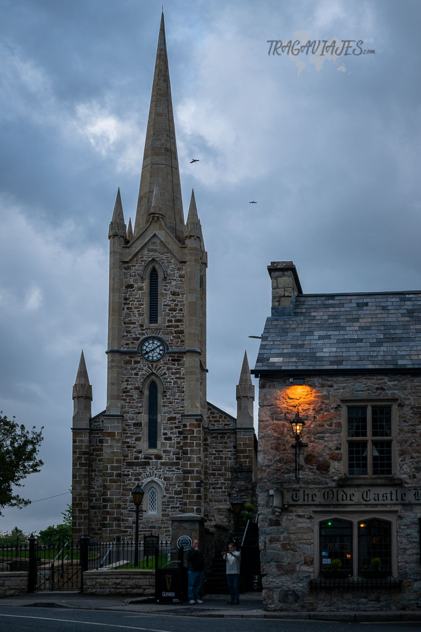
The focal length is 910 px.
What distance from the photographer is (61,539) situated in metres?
52.4

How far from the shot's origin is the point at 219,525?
32.8m

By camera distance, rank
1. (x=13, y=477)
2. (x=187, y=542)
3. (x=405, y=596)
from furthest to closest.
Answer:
(x=13, y=477), (x=187, y=542), (x=405, y=596)

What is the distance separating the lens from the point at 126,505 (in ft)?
136

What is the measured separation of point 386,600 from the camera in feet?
64.6

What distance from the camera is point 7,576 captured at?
81.4 ft

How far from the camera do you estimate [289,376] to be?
2127 centimetres

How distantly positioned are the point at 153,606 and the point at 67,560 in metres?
12.2

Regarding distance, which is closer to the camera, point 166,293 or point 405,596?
point 405,596

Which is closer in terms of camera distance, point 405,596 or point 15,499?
point 405,596

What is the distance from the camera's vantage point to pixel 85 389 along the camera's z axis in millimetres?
43625

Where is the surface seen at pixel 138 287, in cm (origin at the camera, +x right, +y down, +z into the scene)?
(-346, -139, 4400)

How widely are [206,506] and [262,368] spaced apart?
23.0m

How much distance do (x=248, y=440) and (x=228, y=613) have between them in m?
24.8

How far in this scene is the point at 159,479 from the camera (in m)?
41.8

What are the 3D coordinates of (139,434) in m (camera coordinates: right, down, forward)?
(-3.31, 5.51, 42.41)

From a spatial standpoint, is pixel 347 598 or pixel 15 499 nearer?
pixel 347 598

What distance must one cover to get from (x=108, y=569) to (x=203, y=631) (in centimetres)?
1022

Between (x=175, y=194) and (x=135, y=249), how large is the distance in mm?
4946

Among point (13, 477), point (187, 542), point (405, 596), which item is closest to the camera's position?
point (405, 596)

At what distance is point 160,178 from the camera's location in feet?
156

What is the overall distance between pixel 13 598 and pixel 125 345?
68.9 feet

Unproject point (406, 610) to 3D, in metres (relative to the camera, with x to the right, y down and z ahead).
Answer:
(4.18, 6.28, 19.39)
